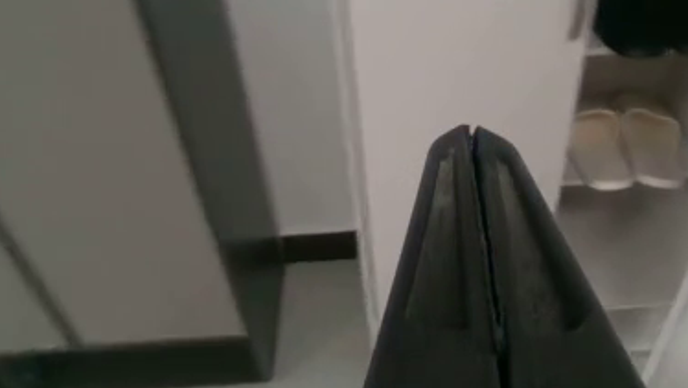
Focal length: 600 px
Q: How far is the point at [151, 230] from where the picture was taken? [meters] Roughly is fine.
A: 0.71 m
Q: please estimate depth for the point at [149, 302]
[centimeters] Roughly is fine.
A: 81 cm
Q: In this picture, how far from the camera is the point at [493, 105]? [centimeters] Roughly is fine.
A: 60 cm
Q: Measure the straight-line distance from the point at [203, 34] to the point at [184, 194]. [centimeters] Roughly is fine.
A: 18 cm
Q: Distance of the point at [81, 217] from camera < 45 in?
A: yes
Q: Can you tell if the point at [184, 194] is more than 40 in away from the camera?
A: no
